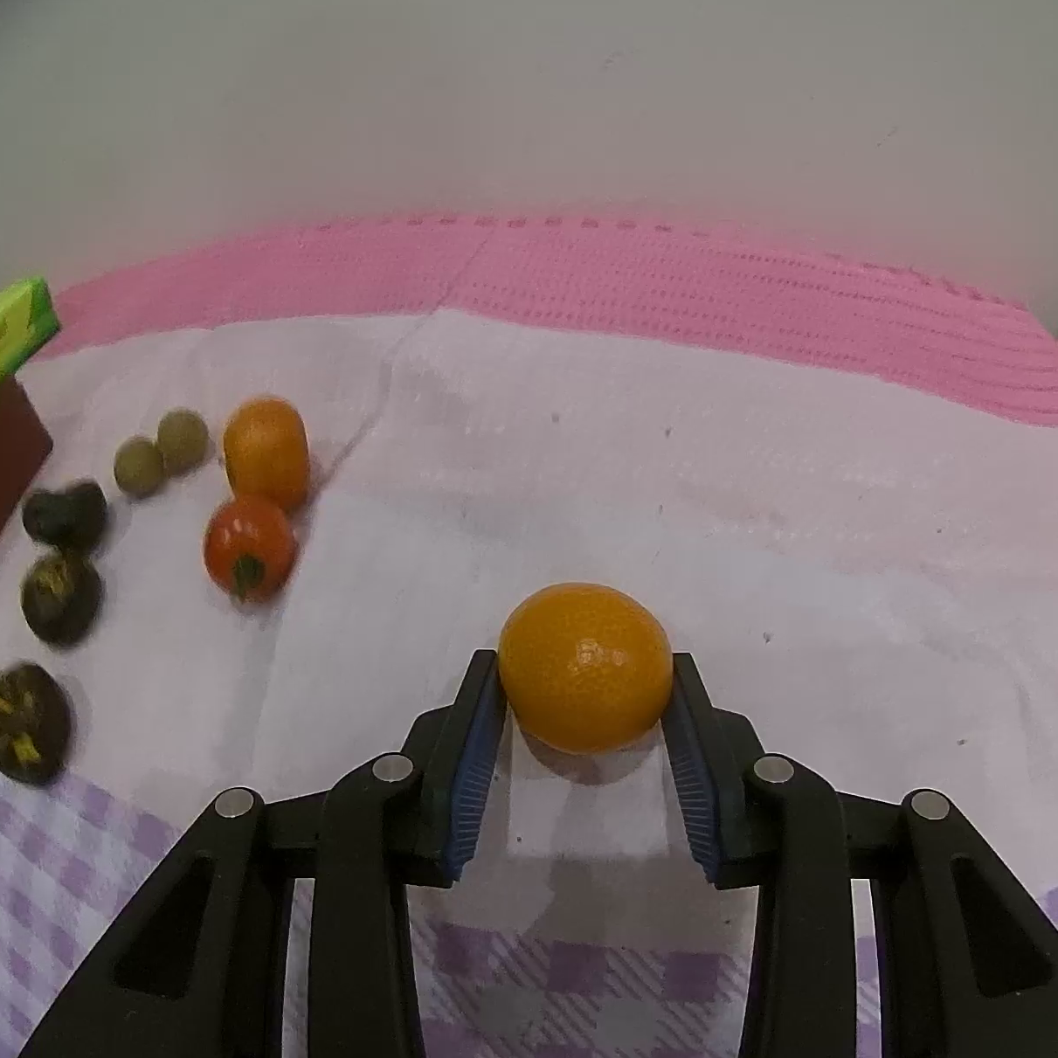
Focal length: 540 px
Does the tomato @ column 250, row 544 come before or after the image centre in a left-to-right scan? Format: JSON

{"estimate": "before"}

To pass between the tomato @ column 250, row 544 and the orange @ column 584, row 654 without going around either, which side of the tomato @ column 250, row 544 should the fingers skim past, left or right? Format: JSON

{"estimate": "right"}

